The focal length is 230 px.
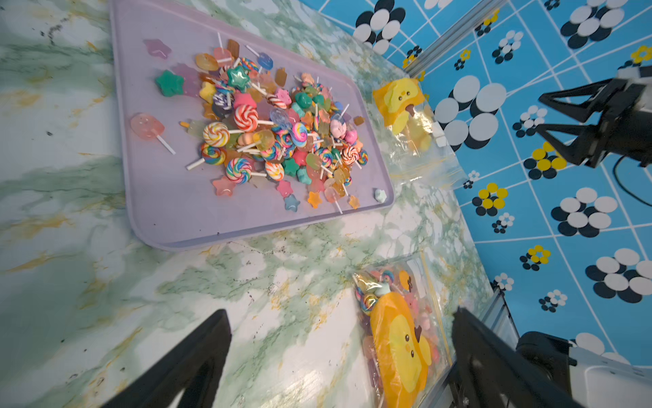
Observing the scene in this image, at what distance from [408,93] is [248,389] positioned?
1.615 ft

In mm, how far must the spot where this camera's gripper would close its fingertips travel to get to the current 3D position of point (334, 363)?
216

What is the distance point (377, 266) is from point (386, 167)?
0.212m

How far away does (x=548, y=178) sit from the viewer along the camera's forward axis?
0.609m

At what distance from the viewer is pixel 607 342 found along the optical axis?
1.772 ft

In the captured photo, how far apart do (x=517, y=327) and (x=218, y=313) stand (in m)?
0.869

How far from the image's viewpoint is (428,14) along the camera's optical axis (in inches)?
26.19

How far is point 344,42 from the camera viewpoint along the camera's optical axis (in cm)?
56.4

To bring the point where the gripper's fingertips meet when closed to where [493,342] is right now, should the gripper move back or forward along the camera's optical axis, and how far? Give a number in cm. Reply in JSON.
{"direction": "back", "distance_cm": 2.6}

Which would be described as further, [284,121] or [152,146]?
[284,121]

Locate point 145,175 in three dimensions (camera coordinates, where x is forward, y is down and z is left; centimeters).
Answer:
(20.3, -1.3, 17.1)

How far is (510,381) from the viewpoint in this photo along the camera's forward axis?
0.197 ft

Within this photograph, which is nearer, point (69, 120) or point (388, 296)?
point (69, 120)

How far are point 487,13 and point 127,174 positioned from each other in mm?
931

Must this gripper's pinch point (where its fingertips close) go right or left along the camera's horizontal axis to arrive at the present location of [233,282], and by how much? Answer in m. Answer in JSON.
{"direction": "left", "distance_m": 0.102}

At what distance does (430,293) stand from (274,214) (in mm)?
327

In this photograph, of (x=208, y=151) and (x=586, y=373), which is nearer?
(x=208, y=151)

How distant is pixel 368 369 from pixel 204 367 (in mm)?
269

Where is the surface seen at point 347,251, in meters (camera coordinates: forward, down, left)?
(0.336, 0.082, -0.015)

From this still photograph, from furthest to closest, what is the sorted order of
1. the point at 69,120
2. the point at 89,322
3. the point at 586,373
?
the point at 586,373 → the point at 69,120 → the point at 89,322

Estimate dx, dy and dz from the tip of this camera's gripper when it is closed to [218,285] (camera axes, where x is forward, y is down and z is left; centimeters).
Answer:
(11.9, 3.2, 11.2)

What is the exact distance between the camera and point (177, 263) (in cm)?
19.9

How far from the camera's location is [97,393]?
5.91 inches

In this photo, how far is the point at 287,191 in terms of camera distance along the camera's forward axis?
29.5 centimetres

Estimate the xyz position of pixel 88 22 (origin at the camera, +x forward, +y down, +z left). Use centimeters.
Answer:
(21.5, -14.9, 23.6)

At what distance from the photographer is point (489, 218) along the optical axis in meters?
0.706

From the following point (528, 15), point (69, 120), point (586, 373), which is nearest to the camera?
point (69, 120)
